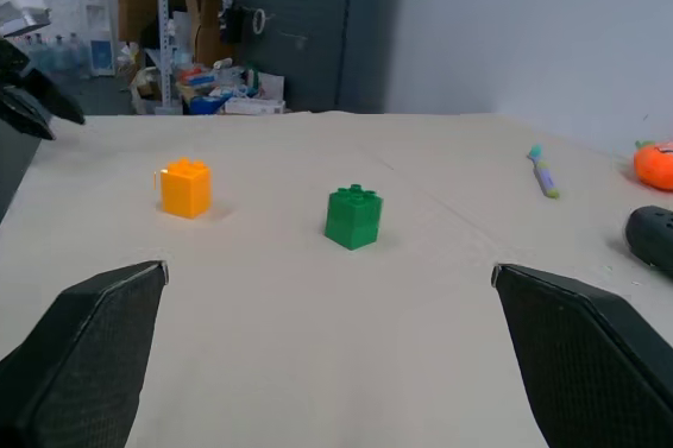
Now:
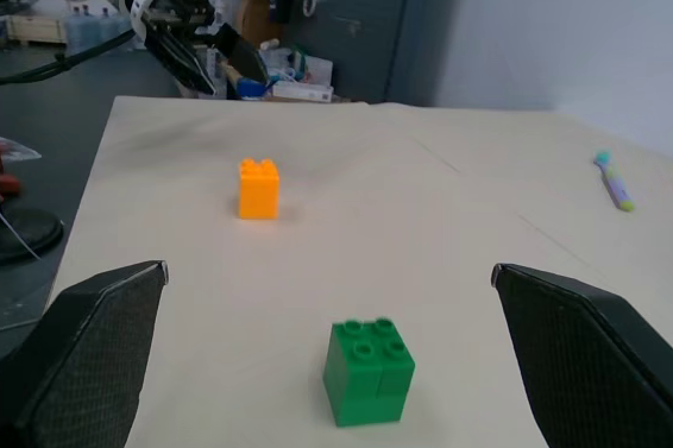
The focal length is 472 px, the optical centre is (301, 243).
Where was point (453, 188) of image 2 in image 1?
[390, 186]
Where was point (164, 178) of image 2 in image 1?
[100, 191]
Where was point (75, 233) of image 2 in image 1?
[3, 248]
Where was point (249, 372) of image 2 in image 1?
[172, 367]
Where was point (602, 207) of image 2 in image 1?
[531, 196]
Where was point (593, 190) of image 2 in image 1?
[524, 182]
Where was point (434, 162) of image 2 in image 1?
[373, 163]
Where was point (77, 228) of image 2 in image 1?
[6, 243]
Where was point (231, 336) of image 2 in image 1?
[157, 335]
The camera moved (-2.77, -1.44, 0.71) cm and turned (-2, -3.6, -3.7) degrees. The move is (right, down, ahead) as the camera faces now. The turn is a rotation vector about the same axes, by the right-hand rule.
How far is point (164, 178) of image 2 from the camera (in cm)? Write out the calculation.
Match in image 1: (100, 191)
Lens distortion: small
Corrected for the turn = (100, 191) rotated by (2, 3.6, 3.7) degrees = (137, 164)
Disparity in x = 137 − 164 = -27 px
Pixels from centre = 137 − 301 = -164 px
Depth = (focal length × move right − pixels from centre × move ahead) ÷ disparity = (472 × (-2.77) − (-164) × 0.71) ÷ (-27) = (-1307.44 − (-116.44)) ÷ (-27) = -1191 ÷ (-27) = 44.1 cm
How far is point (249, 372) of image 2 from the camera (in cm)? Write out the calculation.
Match in image 1: (172, 367)
Lens distortion: small
Corrected for the turn = (172, 367) rotated by (2, 3.6, 3.7) degrees = (197, 340)
Disparity in x = 197 − 249 = -52 px
Pixels from centre = 197 − 301 = -104 px
Depth = (focal length × move right − pixels from centre × move ahead) ÷ disparity = (472 × (-2.77) − (-104) × 0.71) ÷ (-52) = (-1307.44 − (-73.84)) ÷ (-52) = -1233.6 ÷ (-52) = 23.7 cm
